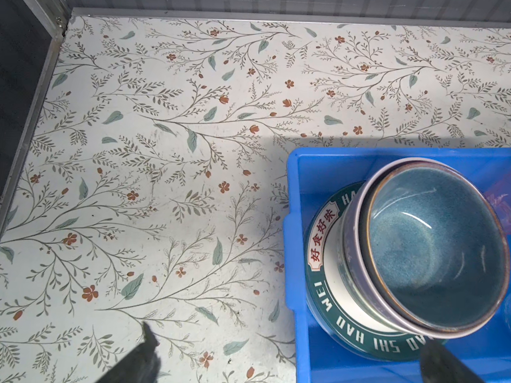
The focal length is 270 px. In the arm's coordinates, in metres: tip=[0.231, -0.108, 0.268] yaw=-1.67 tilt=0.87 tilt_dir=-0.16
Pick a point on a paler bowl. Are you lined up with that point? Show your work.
Paler bowl: pixel (356, 216)
Spot straight below the gripper: (268, 335)
Error right in the picture: about 0.073 m
Error up in the picture: about 0.093 m
Picture right, in the arm's axes = (cos(yaw), sin(yaw)) = (cos(-1.67), sin(-1.67)) = (-0.099, -0.995)
Picture up, in the arm's axes = (-sin(yaw), cos(yaw)) = (0.995, -0.099)
Move = error right * picture right + error up * picture up = 0.073 * (-0.099, -0.995) + 0.093 * (0.995, -0.099) = (0.085, -0.082) m
New position = tip + move = (0.231, -0.108) + (0.085, -0.082) = (0.316, -0.190) m
Distance to move = sqrt(0.085^2 + (-0.082)^2) = 0.118 m
Lined up (within 0.02 m)? 0.118 >= 0.02, so no
